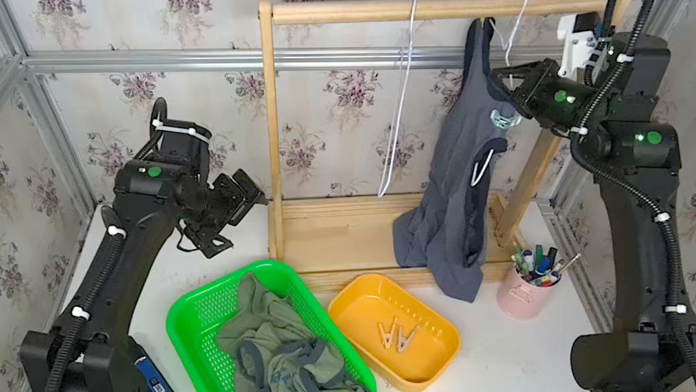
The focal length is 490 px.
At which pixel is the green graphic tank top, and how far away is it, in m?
(283, 375), 0.835 m
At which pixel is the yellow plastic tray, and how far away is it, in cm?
(397, 336), 97.9 cm
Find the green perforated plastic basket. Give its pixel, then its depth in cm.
(195, 323), 98.1 cm
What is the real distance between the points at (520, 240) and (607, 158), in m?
0.56
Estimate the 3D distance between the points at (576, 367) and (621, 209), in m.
0.20
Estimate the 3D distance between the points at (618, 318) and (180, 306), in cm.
70.3
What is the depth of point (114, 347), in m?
0.47
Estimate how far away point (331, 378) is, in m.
0.82
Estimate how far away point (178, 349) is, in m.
0.87
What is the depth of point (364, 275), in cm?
102.1
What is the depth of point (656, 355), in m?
0.55
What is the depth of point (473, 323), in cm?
102.9
